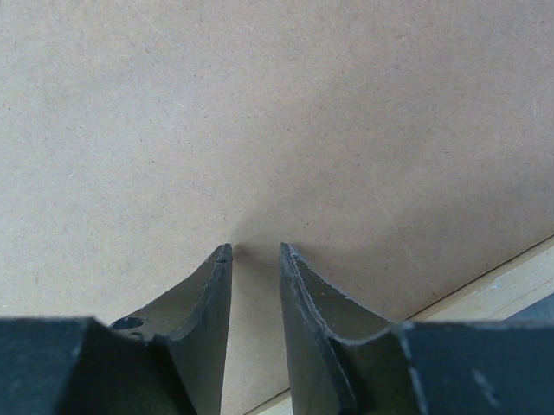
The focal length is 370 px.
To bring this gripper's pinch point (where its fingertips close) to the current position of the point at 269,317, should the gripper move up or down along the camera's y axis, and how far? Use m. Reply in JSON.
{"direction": "down", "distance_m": 0.028}

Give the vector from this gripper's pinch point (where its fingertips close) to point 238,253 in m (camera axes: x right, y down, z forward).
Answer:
(-0.007, 0.001, 0.005)

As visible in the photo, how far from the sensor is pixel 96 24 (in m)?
0.150

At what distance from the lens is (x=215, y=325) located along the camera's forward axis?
9.1cm

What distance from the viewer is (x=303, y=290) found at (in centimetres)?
9.6

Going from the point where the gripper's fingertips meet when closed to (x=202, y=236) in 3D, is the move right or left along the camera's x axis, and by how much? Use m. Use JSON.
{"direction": "left", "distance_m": 0.022}

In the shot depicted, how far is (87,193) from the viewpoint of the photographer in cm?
15.8

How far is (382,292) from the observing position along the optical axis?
150 mm

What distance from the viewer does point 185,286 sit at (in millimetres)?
98

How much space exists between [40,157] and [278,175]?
4.13 inches

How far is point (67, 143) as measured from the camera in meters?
0.156

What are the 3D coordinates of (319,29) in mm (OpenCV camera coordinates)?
(16, -67, 142)

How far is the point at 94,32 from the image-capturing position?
0.492ft

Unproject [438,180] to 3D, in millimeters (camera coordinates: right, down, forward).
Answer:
(61, -10, 144)

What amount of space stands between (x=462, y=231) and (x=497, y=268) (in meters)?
0.019

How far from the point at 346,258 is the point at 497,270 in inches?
2.20

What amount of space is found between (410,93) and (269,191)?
0.065 meters

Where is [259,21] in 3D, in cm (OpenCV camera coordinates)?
(-0.7, -7.2, 14.4)

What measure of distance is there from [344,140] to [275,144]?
2.7 centimetres

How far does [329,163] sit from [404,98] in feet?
0.120

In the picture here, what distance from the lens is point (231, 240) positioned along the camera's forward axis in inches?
6.06

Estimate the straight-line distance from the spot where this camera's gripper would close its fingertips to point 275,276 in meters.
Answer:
0.014
